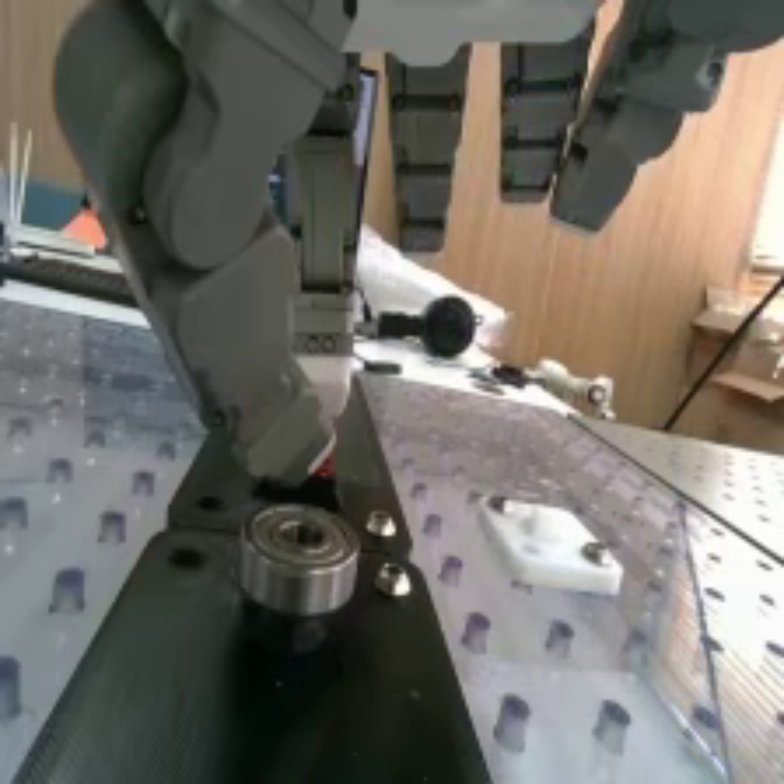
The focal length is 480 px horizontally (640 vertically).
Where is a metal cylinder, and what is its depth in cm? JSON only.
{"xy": [299, 561], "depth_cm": 8.8}
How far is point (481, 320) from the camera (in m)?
1.098
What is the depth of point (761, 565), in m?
0.205
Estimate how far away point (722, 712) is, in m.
0.117
